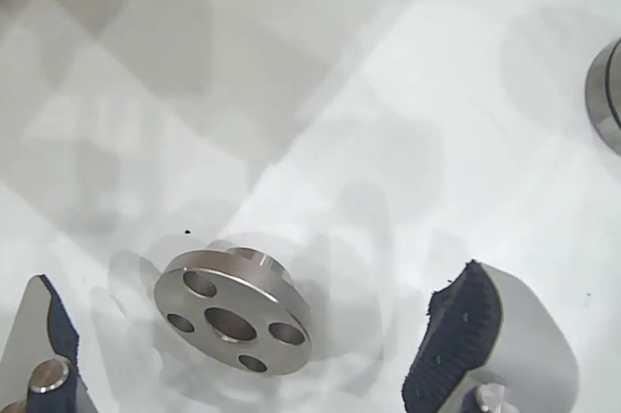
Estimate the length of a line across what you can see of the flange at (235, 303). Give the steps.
Real size ≈ 5.4 cm
Opposite edges: (167, 264), (311, 346)
Size in the image = sqrt((311 - 167)^2 + (346 - 264)^2) = 166 px
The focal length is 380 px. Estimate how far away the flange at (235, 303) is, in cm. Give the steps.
Depth = focal length * real size / size in the image = 380 * 5.4 / 166 = 12.4 cm
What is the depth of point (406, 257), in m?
0.152
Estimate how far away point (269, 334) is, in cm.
12.7
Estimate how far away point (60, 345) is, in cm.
9.3
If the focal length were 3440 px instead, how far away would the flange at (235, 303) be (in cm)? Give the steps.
Depth = focal length * real size / size in the image = 3440 * 5.4 / 166 = 111.9 cm
